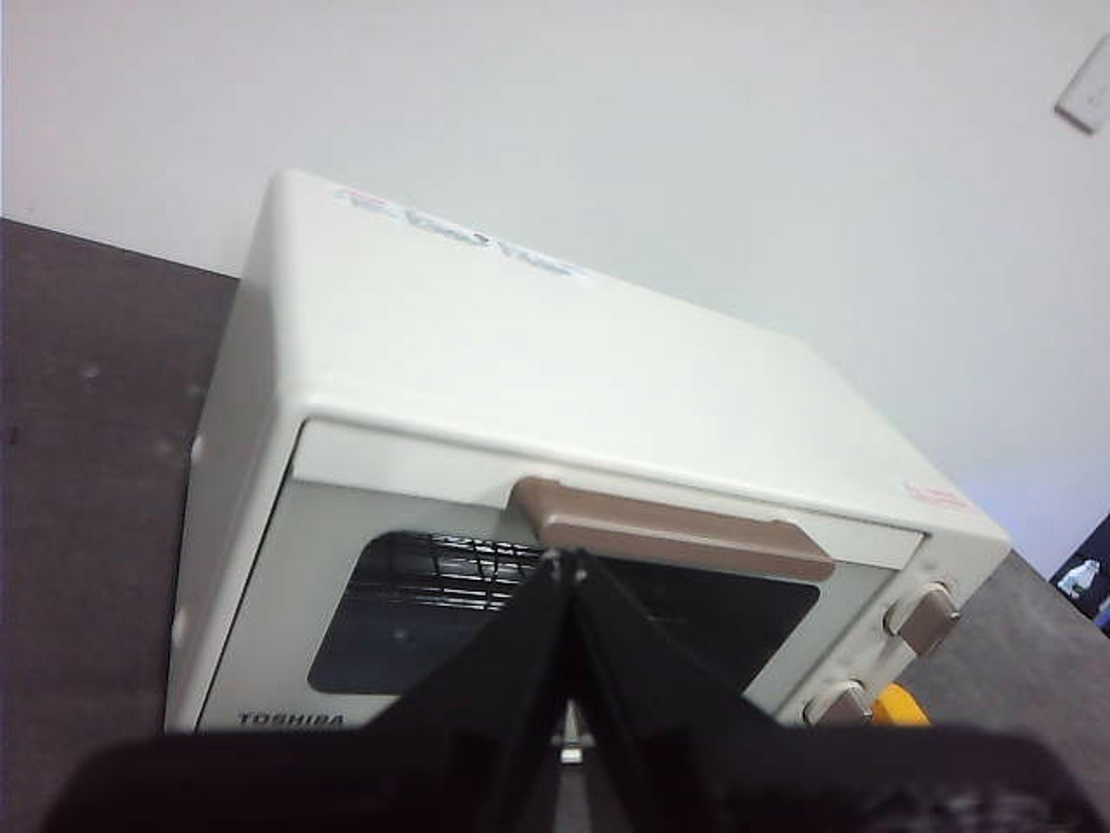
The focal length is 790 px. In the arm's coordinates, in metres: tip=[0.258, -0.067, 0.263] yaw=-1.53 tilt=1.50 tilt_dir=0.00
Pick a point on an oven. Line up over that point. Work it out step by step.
Oven: at (521, 401)
Going straight down, the gripper lands at: (461, 806)
Offset right in the image ≈ 0.000 m
Offset up in the image ≈ 0.162 m
Image right, in the arm's axes = (cos(yaw), sin(yaw)) = (cos(-1.53), sin(-1.53)) = (0.041, -0.999)
Image up, in the arm's axes = (-sin(yaw), cos(yaw)) = (0.999, 0.041)
Move = offset right × image right + offset up × image up = 0.000 × (0.041, -0.999) + 0.162 × (0.999, 0.041) = (0.162, 0.007) m
Goal = tip + move = (0.258, -0.067) + (0.162, 0.007) = (0.420, -0.060) m
Length of the move = √(0.162² + 0.007²) = 0.162 m
Lined up before the move (within 0.02 m)? 0.162 ≥ 0.02, so no
